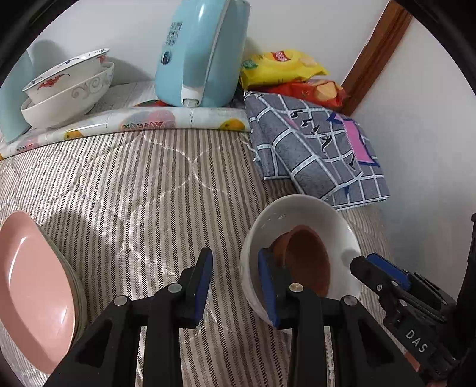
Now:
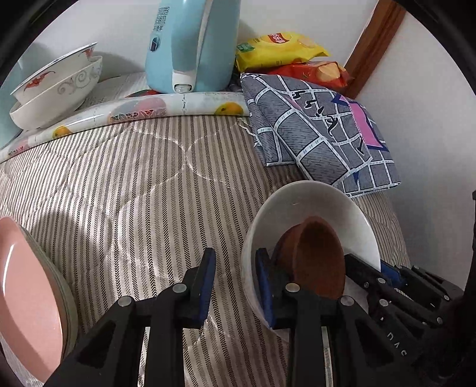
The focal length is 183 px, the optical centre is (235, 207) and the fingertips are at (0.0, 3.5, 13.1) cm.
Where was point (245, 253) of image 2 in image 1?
[244, 256]
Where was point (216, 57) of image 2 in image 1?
[222, 74]
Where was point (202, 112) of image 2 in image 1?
[207, 126]
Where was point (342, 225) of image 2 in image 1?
[329, 235]
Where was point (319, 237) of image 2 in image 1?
[307, 244]
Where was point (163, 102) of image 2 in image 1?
[172, 115]
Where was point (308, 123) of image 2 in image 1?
[303, 143]
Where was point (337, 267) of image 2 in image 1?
[324, 271]
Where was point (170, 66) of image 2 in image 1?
[180, 81]
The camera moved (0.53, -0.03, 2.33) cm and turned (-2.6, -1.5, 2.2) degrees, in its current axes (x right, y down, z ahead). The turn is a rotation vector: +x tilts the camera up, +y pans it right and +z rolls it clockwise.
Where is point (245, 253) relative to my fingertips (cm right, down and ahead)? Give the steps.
Match in image 1: (244, 256)
Lens distortion: small
Corrected for the turn = (244, 256) rotated by (2.6, 1.5, -2.2) degrees = (250, 247)
Disparity in y = 247 - 253 = -6 px, too small to triangulate
Depth: about 9.9 cm
Right of the camera = (x - centre x) * depth / focal length = (245 - 235) * 9.9 / 183 = 0.5 cm
Down from the camera = (y - centre y) * depth / focal length = (253 - 207) * 9.9 / 183 = 2.5 cm
From the fingertips = (right, down, depth) - fingertips = (0.5, 2.5, 9.9) - (0.0, 3.5, 13.1) = (0.5, -1.0, -3.2) cm
Between the fingers? maybe
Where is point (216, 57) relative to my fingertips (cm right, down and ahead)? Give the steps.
Match in image 1: (222, 74)
Lens distortion: too large to triangulate
Depth: about 18.5 cm
Right of the camera: about -2.6 cm
Down from the camera: about -20.2 cm
From the fingertips = (right, down, depth) - fingertips = (-2.6, -20.2, 18.5) - (0.0, 3.5, 13.1) = (-2.6, -23.7, 5.4) cm
Between the fingers? no
